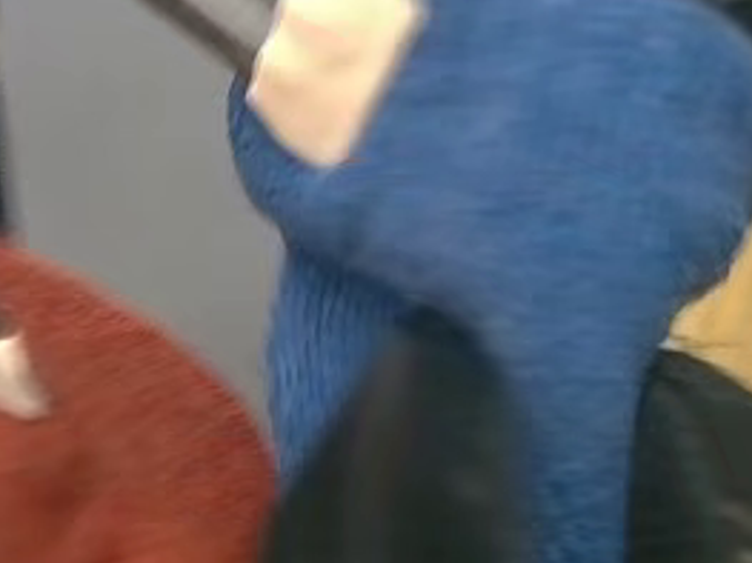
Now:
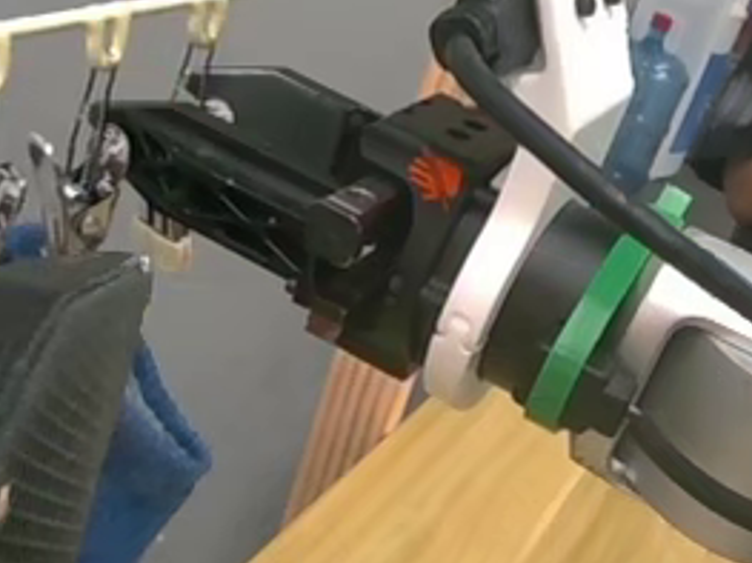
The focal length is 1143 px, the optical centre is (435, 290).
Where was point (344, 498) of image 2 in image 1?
hidden
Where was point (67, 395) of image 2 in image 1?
on the gripper
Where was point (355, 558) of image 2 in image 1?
hidden
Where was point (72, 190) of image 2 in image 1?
moved
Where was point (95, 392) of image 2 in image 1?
on the gripper
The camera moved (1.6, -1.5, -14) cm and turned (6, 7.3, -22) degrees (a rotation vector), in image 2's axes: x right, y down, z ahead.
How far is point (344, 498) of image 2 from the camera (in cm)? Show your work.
Same point in image 1: hidden, so can't triangulate
Depth by eye ~ 56.7 cm
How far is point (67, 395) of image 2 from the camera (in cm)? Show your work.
Same point in image 1: it moves with the camera, so can't triangulate
Depth by eye ~ 8.0 cm
